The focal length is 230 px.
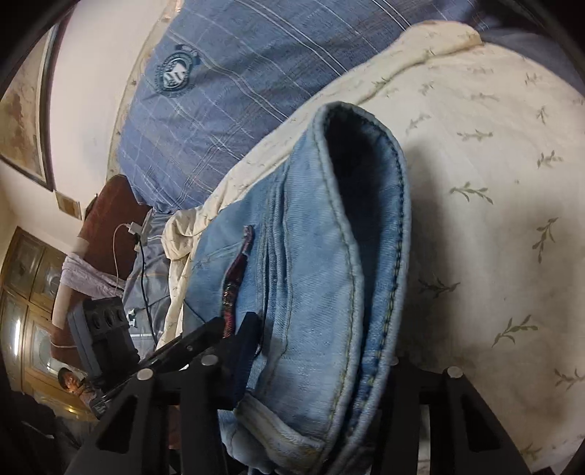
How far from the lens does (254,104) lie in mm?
364

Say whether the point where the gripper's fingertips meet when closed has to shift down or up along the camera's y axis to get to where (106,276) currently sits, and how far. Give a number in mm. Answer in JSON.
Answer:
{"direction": "down", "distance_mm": 44}

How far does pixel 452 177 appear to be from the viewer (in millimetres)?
104

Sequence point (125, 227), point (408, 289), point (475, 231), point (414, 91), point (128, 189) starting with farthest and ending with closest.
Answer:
point (128, 189) → point (125, 227) → point (414, 91) → point (408, 289) → point (475, 231)

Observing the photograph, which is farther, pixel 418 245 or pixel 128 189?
pixel 128 189

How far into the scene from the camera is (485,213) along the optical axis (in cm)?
8.7

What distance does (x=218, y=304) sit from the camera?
0.590 ft

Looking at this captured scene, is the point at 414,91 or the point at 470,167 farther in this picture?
the point at 414,91

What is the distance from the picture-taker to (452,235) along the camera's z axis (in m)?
0.099

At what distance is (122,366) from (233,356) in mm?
171

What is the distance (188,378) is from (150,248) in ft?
2.344

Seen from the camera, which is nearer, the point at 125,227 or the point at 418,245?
the point at 418,245

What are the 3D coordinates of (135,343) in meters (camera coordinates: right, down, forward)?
(-0.445, 0.237, 0.466)

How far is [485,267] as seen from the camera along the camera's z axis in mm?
83

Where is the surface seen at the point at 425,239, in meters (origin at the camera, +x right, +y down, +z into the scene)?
(0.073, -0.010, 0.112)

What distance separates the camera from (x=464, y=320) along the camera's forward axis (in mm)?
86

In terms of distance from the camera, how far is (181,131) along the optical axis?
44.3cm

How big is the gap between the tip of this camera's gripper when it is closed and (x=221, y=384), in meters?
0.068

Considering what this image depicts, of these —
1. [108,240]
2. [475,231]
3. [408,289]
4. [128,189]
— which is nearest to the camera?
[475,231]

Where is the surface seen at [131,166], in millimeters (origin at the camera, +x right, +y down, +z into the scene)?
(-579, -318, 578)

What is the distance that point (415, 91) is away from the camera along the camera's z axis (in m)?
0.137

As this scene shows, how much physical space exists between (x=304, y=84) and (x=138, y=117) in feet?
1.640

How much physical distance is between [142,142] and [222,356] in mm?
722

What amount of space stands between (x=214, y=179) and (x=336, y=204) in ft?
1.778

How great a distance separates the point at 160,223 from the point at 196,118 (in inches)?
15.58

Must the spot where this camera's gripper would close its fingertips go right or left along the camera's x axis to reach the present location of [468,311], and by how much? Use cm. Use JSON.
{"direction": "right", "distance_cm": 8.5}

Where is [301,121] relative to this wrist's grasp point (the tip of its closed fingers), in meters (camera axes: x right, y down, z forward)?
(0.006, -0.256, 0.185)
